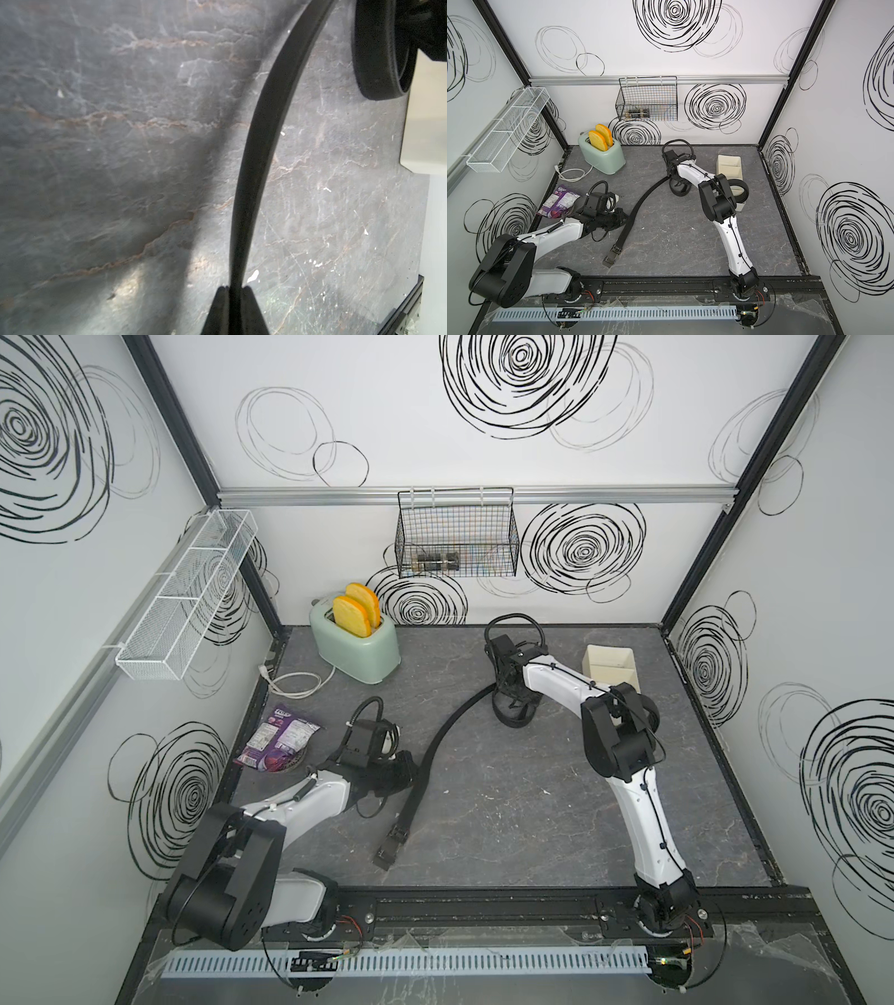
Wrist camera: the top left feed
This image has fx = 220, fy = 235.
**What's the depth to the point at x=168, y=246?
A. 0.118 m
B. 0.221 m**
A

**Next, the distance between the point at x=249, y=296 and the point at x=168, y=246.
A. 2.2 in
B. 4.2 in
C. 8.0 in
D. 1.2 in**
A

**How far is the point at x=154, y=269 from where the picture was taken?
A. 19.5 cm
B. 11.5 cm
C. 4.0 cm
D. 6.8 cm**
B

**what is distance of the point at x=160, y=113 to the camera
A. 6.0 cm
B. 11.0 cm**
B

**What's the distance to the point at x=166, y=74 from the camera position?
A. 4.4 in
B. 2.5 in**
A

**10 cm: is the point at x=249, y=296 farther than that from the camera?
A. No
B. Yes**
A

